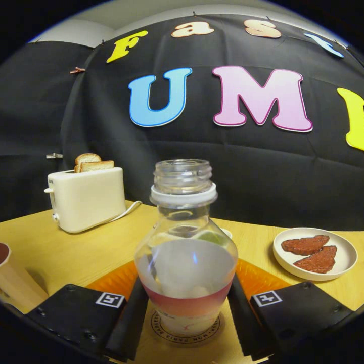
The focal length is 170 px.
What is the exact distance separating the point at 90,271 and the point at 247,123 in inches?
23.90

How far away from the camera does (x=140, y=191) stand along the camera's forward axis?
691mm

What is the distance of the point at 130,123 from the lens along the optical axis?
0.673 metres

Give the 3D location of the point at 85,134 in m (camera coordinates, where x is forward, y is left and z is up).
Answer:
(0.817, 0.564, 0.321)

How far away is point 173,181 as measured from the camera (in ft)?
0.255

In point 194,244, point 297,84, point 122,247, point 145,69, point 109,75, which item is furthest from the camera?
point 109,75

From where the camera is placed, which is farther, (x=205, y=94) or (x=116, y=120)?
(x=116, y=120)

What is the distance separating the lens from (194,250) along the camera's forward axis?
7.8 centimetres

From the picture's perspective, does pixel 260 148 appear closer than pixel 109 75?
Yes

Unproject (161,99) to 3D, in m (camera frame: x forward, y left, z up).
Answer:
(0.597, 0.087, 0.385)

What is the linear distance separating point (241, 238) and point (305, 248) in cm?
15.4

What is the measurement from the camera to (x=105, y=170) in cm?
41.0

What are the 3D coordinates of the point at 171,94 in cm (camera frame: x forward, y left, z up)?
(57.7, 4.5, 40.3)

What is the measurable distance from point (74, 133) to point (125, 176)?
565mm

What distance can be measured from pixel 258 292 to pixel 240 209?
19.33 inches

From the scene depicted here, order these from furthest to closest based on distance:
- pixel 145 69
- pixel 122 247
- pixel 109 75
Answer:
pixel 109 75, pixel 145 69, pixel 122 247

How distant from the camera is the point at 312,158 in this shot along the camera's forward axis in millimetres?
408

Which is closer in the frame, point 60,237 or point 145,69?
point 60,237

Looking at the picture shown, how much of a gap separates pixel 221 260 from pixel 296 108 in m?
0.586

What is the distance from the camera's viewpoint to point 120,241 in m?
0.332

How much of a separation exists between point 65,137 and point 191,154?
2.836ft

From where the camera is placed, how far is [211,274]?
0.239 ft

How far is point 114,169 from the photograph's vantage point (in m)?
0.444
